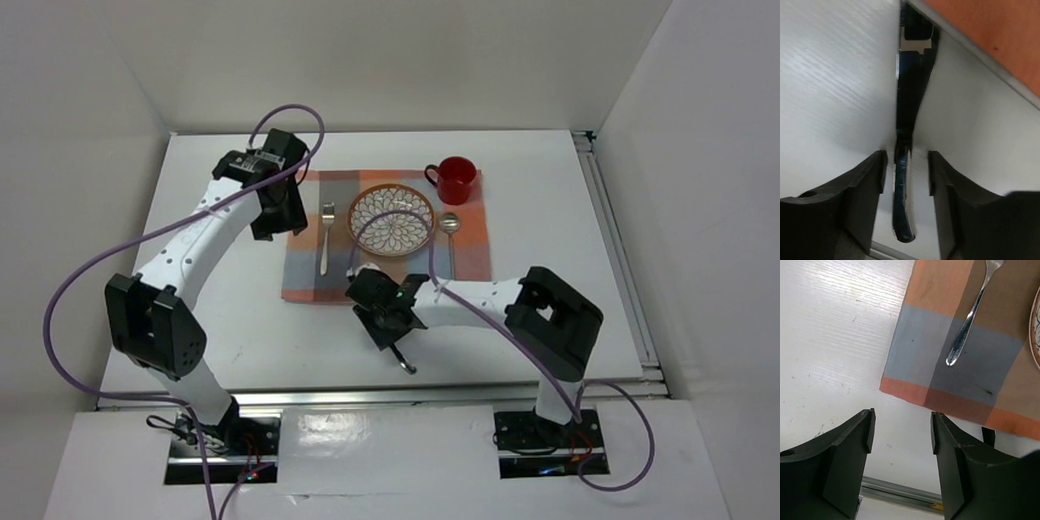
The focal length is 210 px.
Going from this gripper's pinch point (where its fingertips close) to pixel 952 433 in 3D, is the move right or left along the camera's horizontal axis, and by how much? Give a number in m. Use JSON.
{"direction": "right", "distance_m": 0.026}

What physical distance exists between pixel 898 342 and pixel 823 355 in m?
0.112

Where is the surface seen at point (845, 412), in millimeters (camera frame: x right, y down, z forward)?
(-105, 36, 345)

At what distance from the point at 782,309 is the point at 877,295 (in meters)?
0.130

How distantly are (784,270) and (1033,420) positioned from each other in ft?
1.335

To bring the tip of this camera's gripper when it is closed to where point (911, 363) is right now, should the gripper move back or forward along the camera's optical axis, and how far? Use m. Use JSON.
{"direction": "forward", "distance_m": 0.154}

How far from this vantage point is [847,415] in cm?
34.8

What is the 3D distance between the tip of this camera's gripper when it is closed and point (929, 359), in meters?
0.167

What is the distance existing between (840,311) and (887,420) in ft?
0.581

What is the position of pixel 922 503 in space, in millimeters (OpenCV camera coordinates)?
(25, 229, 427)

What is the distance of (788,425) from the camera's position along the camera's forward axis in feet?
1.176

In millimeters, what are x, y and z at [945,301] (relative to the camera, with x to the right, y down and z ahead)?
(45, -113, 272)

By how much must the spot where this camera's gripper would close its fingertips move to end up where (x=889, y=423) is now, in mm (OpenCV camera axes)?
(-27, 38, 202)

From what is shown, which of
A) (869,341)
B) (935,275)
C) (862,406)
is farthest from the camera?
(862,406)

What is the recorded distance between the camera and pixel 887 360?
302 mm

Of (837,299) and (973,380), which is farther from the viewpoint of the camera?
(973,380)

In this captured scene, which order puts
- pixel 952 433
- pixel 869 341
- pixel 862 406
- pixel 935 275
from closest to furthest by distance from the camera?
pixel 952 433
pixel 935 275
pixel 869 341
pixel 862 406

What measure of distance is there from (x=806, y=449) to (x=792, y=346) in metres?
0.273

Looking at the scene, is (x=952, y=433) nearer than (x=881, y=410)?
Yes

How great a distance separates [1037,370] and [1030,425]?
9.1cm

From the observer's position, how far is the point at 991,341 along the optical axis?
0.950 feet

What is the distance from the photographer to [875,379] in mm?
321

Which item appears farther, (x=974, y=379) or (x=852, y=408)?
(x=852, y=408)

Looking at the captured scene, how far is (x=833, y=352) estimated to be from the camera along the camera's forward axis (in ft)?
1.007

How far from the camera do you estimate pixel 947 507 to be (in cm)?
9.7

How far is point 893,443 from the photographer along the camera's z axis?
0.367m

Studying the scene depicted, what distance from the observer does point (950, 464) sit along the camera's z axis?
8.8 centimetres
